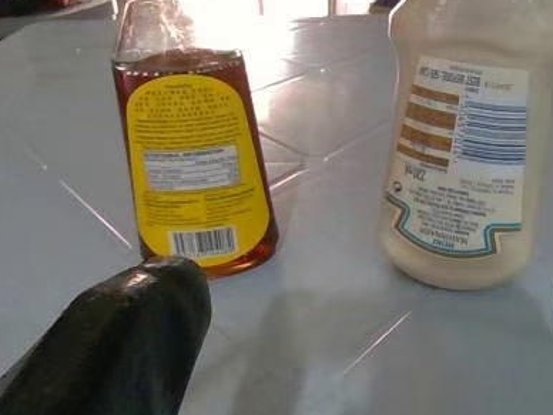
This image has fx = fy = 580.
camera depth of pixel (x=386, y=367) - 19 centimetres
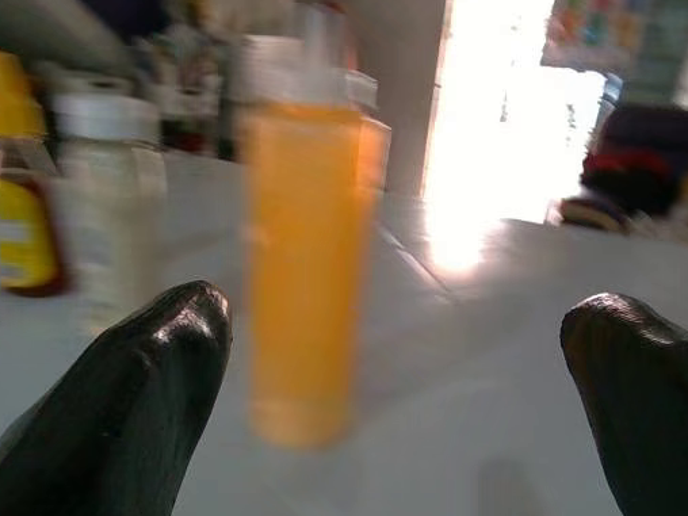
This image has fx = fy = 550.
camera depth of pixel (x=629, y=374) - 8 centimetres
